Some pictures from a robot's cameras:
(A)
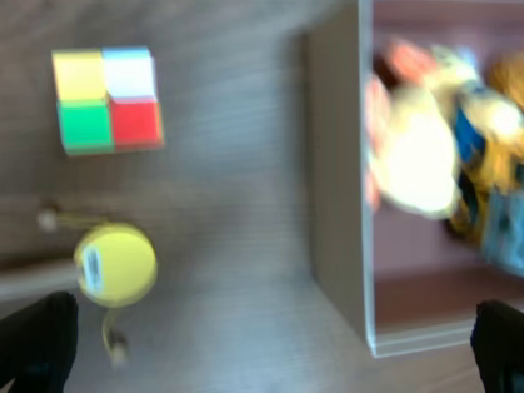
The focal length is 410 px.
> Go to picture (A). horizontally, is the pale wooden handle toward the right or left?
left
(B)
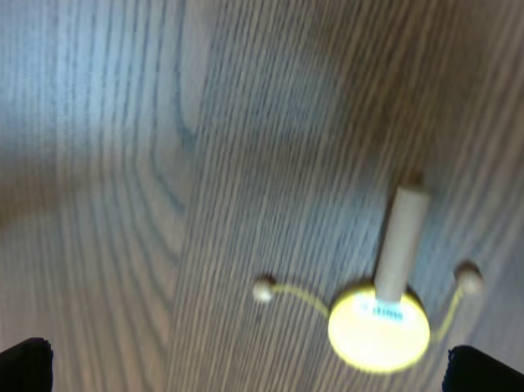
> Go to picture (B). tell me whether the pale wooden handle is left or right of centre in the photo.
right
